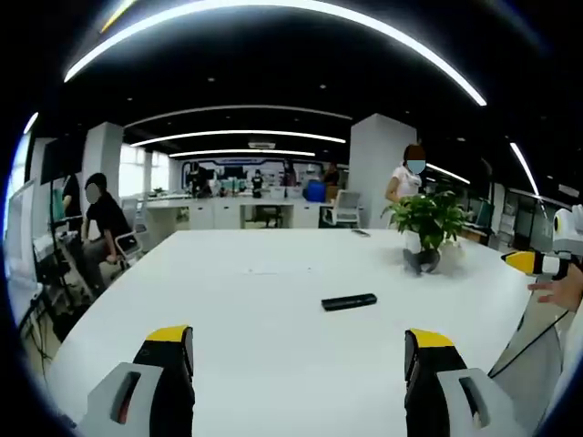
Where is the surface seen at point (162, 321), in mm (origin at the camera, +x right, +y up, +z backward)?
(-306, -194, -310)

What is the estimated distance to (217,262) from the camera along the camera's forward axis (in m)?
0.648

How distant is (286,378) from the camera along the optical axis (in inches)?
9.47

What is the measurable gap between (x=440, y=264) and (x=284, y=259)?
2.185 feet

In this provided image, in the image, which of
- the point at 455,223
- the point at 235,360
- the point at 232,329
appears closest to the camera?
the point at 235,360

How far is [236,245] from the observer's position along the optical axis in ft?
2.770

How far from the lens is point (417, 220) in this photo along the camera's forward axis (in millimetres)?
700

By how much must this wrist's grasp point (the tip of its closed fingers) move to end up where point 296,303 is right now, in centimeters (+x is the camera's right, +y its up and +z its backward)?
(-1.0, -12.1, -32.9)

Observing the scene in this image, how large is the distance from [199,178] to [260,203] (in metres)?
1.480

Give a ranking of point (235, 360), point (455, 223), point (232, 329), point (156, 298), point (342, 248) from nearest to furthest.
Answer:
point (235, 360) < point (232, 329) < point (156, 298) < point (455, 223) < point (342, 248)

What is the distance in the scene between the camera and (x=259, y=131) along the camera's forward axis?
3.669 metres

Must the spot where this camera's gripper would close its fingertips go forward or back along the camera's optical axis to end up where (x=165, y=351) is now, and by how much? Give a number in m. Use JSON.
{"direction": "back", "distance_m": 0.062}

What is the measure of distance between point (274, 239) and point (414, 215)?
26.22 inches

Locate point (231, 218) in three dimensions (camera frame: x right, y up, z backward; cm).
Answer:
(-95.1, 20.5, -251.1)

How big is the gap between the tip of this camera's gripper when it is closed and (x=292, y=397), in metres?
0.203

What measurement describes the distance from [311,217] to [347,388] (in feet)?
8.588

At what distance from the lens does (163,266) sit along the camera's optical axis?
55.8 centimetres

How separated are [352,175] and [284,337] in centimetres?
340.3

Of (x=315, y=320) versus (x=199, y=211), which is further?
(x=199, y=211)

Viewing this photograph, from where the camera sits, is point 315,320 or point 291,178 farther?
point 291,178

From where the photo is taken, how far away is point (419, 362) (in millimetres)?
61

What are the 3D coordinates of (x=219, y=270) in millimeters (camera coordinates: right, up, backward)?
(-269, -122, -588)

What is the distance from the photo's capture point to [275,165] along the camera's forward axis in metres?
4.211

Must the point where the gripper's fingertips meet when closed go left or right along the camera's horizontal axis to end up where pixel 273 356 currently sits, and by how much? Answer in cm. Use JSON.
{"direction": "left", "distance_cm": 4.6}

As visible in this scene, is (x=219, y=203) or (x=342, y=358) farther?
(x=219, y=203)

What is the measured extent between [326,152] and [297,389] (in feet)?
15.784

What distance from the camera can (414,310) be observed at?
408 millimetres
